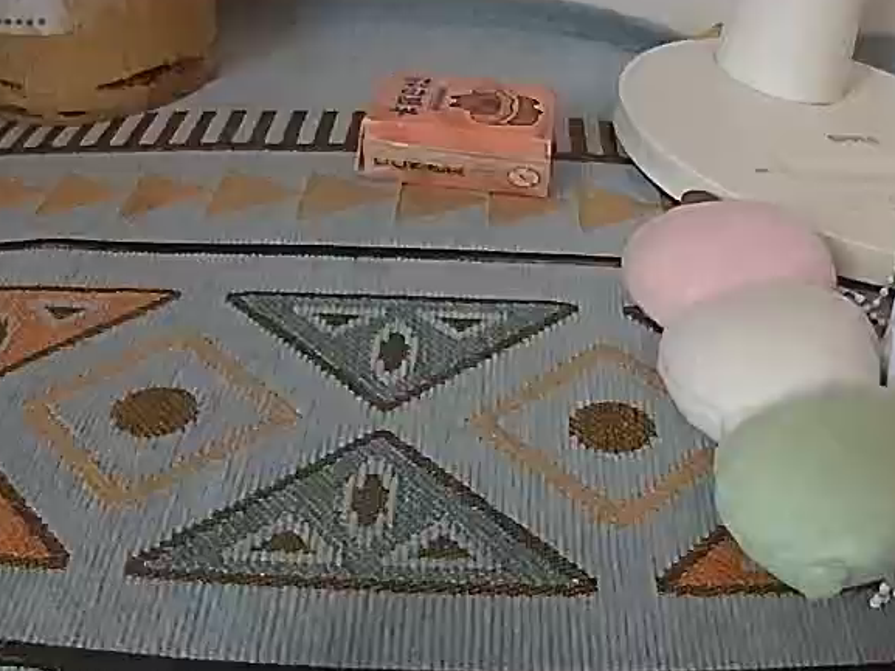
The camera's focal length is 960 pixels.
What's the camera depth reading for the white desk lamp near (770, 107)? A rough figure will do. I'd estimate 30 centimeters.
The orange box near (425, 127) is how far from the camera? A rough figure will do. Around 27 centimeters.
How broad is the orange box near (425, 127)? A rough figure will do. Around 5 centimeters across.
